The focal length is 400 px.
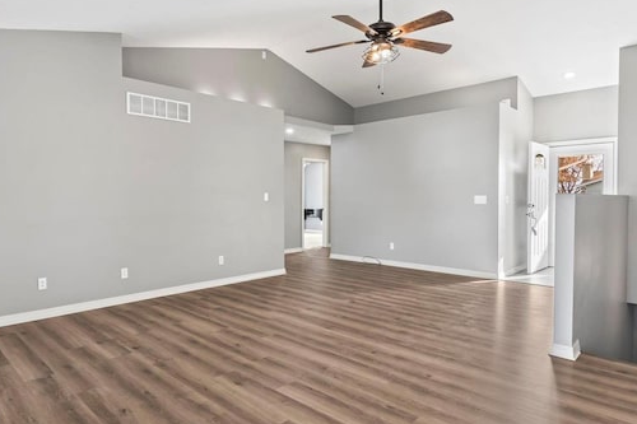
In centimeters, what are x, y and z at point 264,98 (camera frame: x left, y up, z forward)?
(98, 203, 704)

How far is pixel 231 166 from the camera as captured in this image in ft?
19.9

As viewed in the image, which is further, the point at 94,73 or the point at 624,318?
the point at 624,318

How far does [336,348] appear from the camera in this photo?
3529mm

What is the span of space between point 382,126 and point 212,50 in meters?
3.48

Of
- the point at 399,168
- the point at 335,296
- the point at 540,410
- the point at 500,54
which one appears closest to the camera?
the point at 540,410

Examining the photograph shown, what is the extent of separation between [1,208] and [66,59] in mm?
1761

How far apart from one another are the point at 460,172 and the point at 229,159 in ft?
12.6

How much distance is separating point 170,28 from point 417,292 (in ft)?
15.4

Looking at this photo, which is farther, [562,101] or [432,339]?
[562,101]

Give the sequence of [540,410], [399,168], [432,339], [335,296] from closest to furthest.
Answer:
[540,410], [432,339], [335,296], [399,168]

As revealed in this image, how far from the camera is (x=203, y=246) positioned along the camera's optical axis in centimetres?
571

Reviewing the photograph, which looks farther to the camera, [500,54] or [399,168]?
[399,168]

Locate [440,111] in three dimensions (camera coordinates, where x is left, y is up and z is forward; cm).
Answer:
(-224, 187, 753)

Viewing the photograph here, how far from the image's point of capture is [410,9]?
5454 mm

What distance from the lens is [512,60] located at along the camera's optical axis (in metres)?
6.49

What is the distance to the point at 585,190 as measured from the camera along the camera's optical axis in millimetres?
7515

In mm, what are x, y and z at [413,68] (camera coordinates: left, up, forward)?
(-1690, 2594, 7223)

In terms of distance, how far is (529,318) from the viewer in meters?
4.56

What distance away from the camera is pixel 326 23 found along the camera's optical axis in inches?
229

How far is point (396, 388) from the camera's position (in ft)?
9.22

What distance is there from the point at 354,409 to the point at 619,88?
5.47 metres

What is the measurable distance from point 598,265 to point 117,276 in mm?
5346
